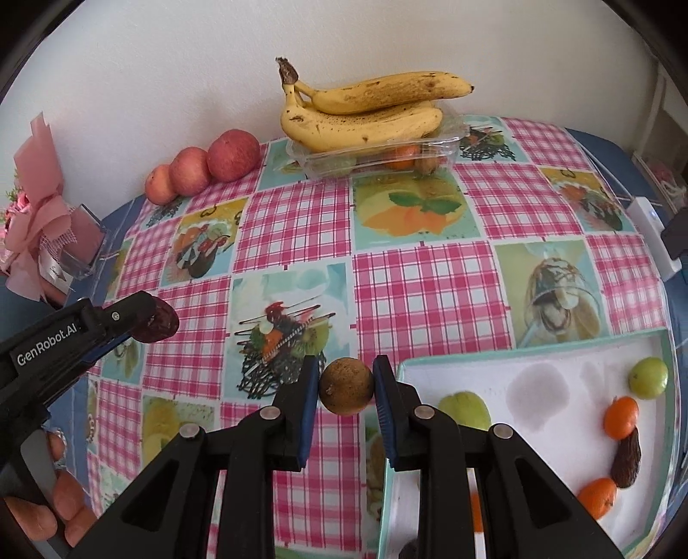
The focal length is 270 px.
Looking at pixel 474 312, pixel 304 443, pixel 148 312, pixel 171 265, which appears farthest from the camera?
pixel 171 265

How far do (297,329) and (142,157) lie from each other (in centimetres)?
48.3

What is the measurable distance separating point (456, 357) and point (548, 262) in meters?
0.138

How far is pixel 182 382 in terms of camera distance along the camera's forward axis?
8.59 inches

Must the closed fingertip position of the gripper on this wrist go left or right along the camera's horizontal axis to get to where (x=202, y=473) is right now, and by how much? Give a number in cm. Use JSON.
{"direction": "left", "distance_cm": 4.1}

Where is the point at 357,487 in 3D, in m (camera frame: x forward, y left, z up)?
(0.154, -0.011, -0.139)

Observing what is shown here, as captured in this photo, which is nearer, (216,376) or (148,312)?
(148,312)

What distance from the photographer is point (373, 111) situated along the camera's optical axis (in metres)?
0.244

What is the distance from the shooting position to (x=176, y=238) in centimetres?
30.4

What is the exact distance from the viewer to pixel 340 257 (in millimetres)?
232

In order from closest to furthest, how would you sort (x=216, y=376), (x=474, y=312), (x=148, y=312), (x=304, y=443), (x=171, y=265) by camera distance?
(x=304, y=443), (x=148, y=312), (x=474, y=312), (x=216, y=376), (x=171, y=265)

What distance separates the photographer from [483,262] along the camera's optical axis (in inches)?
7.87

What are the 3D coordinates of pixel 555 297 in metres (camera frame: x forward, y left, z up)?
(0.174, -0.184, -0.002)

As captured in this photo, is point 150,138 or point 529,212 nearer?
point 529,212

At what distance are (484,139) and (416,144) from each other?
0.157m

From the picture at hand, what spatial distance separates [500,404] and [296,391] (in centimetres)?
15.2

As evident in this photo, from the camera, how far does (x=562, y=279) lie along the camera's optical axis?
0.177 meters

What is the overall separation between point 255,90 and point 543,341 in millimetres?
463

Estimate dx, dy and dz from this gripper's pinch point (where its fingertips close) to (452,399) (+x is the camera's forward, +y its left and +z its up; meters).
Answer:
(0.012, -0.065, -0.027)

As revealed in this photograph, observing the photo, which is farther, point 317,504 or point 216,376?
point 216,376

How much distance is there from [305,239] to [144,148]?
41.8cm

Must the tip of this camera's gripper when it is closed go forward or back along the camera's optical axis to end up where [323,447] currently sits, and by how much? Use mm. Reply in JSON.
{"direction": "forward", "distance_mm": 43}

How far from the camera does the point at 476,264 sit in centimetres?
20.1

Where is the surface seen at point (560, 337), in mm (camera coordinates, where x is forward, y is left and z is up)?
(163, -182, -35)

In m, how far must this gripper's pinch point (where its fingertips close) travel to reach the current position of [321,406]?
0.075

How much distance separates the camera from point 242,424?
71 millimetres

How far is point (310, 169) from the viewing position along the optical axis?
0.244m
